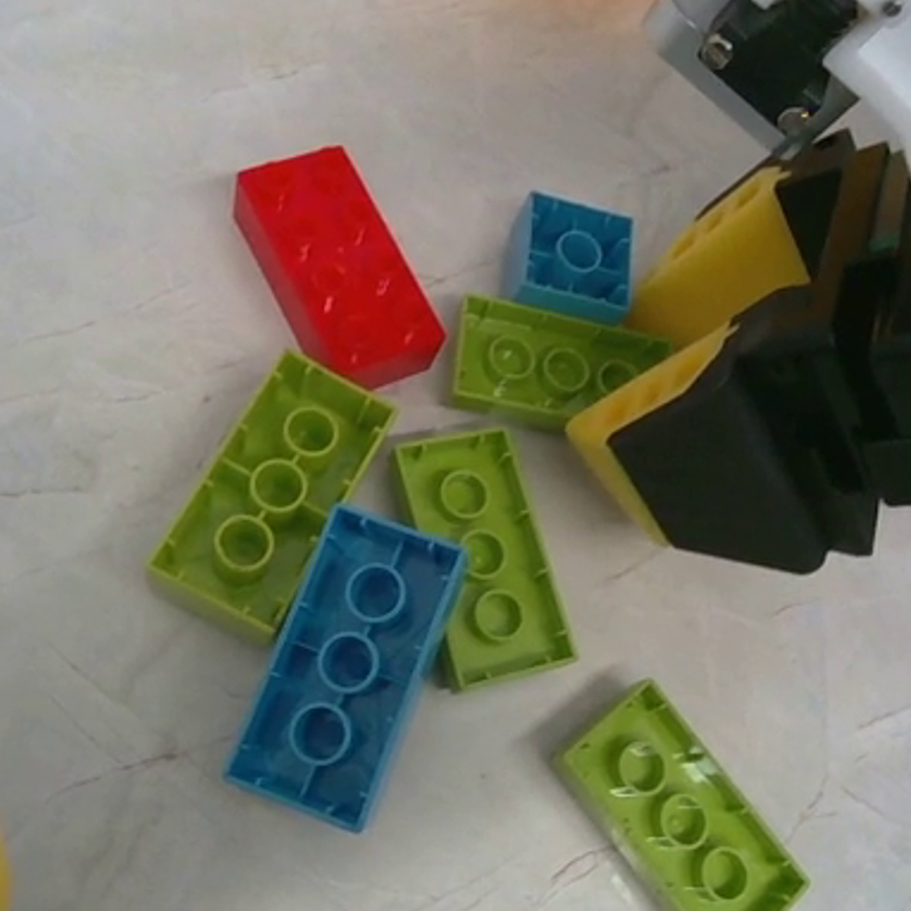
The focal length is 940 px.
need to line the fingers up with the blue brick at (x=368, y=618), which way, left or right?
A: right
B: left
B
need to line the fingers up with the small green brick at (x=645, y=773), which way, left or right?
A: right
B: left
A
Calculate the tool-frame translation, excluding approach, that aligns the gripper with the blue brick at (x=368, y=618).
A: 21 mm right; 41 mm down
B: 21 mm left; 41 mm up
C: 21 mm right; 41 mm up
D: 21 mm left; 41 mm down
D
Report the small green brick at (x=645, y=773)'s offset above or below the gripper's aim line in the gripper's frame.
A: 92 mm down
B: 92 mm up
A
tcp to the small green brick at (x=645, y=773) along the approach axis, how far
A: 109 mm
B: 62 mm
A
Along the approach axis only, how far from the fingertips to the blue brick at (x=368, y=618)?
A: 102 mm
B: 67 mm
A
